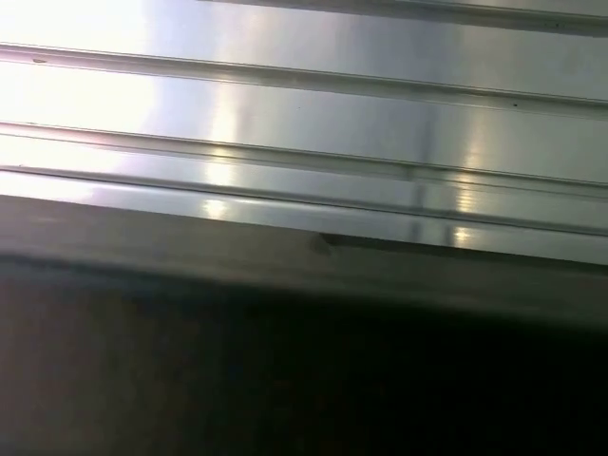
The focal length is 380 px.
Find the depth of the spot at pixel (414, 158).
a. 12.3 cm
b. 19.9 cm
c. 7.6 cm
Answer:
b.
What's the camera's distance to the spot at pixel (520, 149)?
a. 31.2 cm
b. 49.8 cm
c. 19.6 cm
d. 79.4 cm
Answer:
c.
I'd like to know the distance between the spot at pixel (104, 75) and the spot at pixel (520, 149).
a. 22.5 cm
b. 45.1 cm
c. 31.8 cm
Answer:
a.
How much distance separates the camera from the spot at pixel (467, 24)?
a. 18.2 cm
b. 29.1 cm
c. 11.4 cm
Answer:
a.
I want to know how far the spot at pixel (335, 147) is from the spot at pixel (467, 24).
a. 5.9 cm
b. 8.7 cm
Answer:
b.
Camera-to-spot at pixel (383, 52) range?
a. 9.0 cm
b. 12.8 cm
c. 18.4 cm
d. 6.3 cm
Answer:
c.
